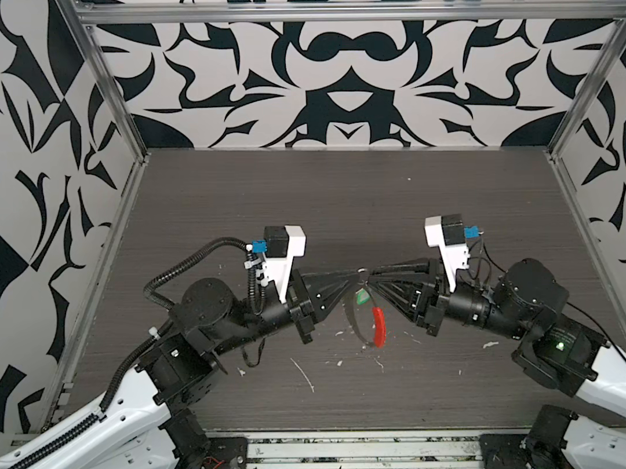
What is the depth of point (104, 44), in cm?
103.0
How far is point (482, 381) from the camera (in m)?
0.84
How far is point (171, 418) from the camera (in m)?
0.66
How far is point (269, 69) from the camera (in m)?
1.08
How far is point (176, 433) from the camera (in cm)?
64.9
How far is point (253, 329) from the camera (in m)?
0.55
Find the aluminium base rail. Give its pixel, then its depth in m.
(269, 461), 0.761 m
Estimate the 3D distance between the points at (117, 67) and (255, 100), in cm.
33.7
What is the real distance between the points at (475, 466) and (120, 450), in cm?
57.2
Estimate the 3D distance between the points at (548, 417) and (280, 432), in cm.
44.7
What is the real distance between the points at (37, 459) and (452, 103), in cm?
108.8
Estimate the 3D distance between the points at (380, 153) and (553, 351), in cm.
79.5
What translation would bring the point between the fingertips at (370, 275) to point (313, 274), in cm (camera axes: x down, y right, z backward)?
-0.5, -7.6, 2.5
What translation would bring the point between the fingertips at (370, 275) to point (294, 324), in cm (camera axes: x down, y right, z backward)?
4.8, -9.8, 6.3
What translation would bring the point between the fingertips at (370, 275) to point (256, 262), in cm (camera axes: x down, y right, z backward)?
-2.8, -14.3, 7.0
